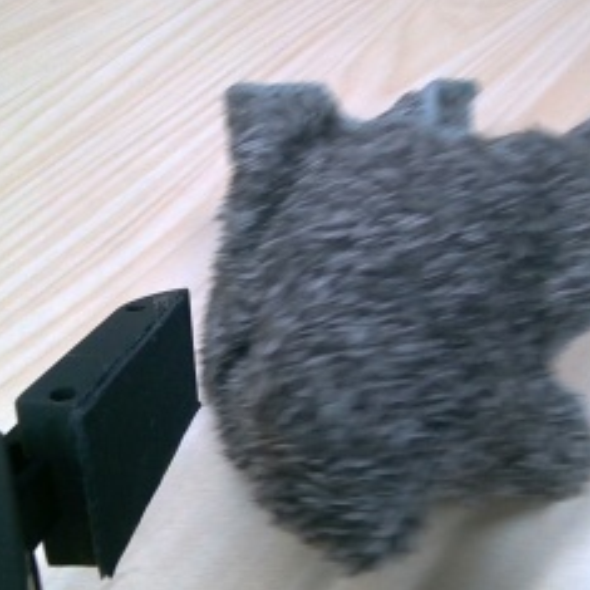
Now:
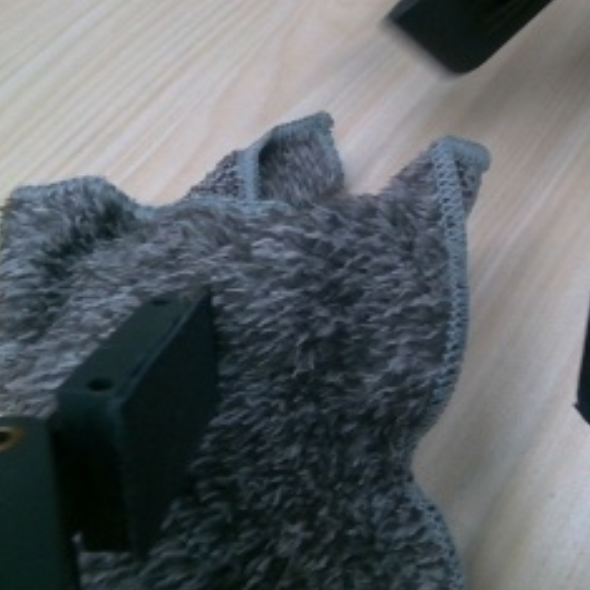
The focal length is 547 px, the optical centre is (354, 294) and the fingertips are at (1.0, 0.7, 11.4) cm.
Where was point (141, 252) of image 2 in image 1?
[369, 149]
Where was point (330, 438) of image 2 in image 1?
[504, 327]
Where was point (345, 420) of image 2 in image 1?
[522, 313]
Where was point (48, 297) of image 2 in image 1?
[280, 178]
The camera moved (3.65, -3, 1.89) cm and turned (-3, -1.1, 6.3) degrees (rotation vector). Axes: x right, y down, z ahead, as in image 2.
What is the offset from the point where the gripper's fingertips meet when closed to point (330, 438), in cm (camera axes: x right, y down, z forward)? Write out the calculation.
In image 1: (504, 327)
Lens distortion: small
With the camera's turn undone = (504, 327) rotated by (3, 1.1, -6.3) degrees = (516, 281)
Shift in x = 516 - 330 = 186 px
Pixels from centre = 516 - 354 = 162 px
Depth = (focal length × move right - pixels from centre × move ahead) / shift = (547 × 3.65 - 162 × 1.89) / 186 = (1996.55 - 306.18) / 186 = 1690.37 / 186 = 9.1 cm
Right of the camera = (x - centre x) × depth / focal length = (330 - 354) × 9.1 / 547 = -0.4 cm
Down from the camera = (y - centre y) × depth / focal length = (438 - 294) × 9.1 / 547 = 2.4 cm
From the fingertips = (right, down, depth) - fingertips = (-0.4, 2.4, 9.1) - (1.0, 0.7, 11.4) = (-1.4, 1.7, -2.3) cm
Between the fingers? maybe
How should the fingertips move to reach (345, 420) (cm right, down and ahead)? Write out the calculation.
In image 1: (522, 313)
Lens distortion: small
With the camera's turn undone = (522, 313) rotated by (3, 1.1, -6.3) degrees = (533, 265)
Shift in x = 533 - 345 = 188 px
Pixels from centre = 533 - 354 = 179 px
Depth = (focal length × move right - pixels from centre × move ahead) / shift = (547 × 3.65 - 179 × 1.89) / 188 = (1996.55 - 338.31) / 188 = 1658.24 / 188 = 8.8 cm
Right of the camera = (x - centre x) × depth / focal length = (345 - 354) × 8.8 / 547 = -0.1 cm
Down from the camera = (y - centre y) × depth / focal length = (420 - 294) × 8.8 / 547 = 2.0 cm
From the fingertips = (right, down, depth) - fingertips = (-0.1, 2.0, 8.8) - (1.0, 0.7, 11.4) = (-1.1, 1.3, -2.6) cm
Between the fingers? maybe
